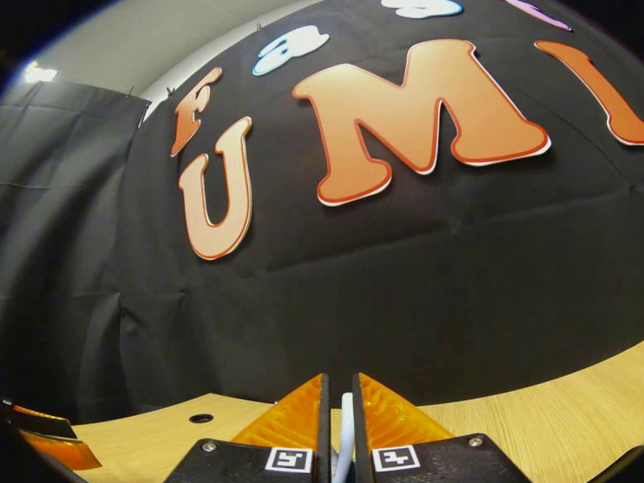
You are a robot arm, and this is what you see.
- how about point (480, 334), is it farther than 200 mm from the camera
- yes
- Could you tell me how far apart point (224, 243) and point (480, 334) really are? Roughly is fine.
- 478 mm
- Tell me how far into the scene point (239, 361) sits, measured from the camera. Roughly is fine.
- 489 mm
- Tell me whether point (274, 162) is closer to the camera than point (435, 222).
- no
- Quick one: depth of point (460, 322)? Roughly is fine.
- 297 mm
